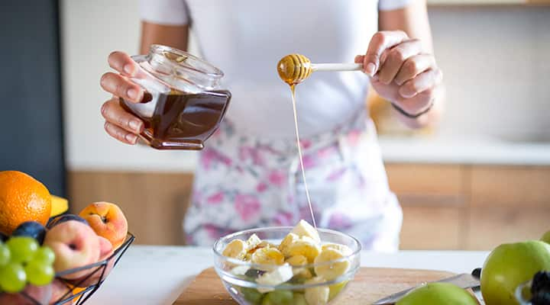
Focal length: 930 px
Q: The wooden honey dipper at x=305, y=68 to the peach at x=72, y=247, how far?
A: 0.38 m
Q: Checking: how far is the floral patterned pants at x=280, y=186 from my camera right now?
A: 1.56 m
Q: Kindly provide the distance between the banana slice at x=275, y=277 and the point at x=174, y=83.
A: 0.26 m
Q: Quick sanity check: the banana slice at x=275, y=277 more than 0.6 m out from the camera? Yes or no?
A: yes
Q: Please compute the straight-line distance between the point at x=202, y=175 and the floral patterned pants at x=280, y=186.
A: 0.15 m
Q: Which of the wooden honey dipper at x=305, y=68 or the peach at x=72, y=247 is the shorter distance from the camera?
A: the peach
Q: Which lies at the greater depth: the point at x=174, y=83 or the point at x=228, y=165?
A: the point at x=228, y=165
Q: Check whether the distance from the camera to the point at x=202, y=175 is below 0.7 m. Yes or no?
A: no
